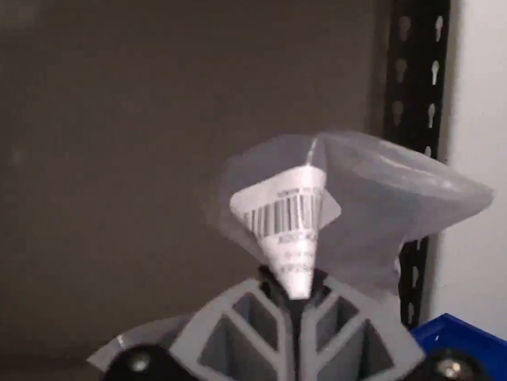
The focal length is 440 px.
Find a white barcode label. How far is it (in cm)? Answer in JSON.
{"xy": [286, 218], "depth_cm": 11.7}
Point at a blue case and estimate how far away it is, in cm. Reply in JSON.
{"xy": [505, 361], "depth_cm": 29.2}
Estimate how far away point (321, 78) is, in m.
0.385
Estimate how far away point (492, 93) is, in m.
0.450
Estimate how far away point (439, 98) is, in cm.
37.7
